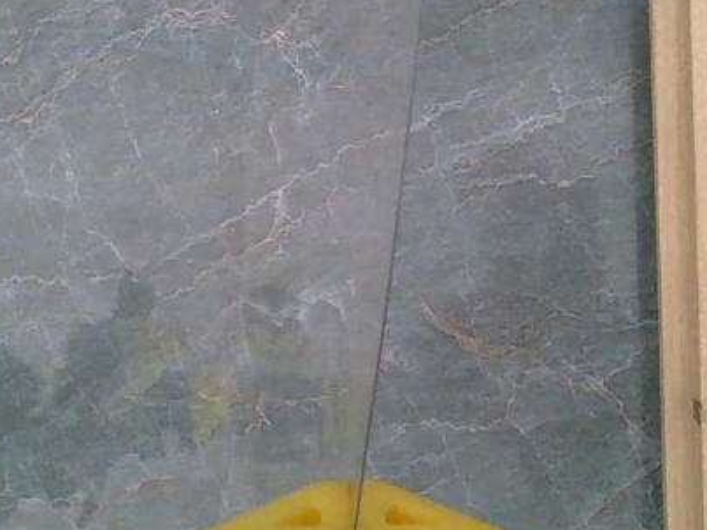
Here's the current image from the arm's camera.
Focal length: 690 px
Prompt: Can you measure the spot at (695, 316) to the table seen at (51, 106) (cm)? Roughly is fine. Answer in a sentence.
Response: It comes to 19 cm.

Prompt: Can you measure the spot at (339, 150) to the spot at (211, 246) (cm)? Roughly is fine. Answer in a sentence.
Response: It comes to 5 cm.

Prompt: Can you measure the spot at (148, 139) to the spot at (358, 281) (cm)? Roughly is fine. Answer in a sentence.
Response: It comes to 8 cm.

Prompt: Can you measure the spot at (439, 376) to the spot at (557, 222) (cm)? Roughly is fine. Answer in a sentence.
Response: It comes to 5 cm.

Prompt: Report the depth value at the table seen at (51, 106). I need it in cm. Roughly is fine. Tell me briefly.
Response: Approximately 21 cm.

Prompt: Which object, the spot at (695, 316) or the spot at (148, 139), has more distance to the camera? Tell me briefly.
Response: The spot at (148, 139).

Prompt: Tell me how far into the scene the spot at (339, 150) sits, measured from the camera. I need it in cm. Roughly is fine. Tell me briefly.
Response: 19 cm or so.

